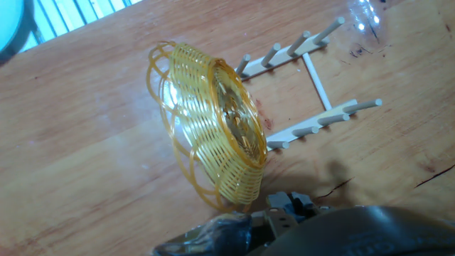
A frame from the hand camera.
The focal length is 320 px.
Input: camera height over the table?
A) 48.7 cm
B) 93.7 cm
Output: A
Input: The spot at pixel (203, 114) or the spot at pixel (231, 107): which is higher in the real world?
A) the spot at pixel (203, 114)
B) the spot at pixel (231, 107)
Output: A
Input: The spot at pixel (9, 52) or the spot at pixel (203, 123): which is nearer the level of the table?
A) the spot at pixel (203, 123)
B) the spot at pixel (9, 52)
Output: B
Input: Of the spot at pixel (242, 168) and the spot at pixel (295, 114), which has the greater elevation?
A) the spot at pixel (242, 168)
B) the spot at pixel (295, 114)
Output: A
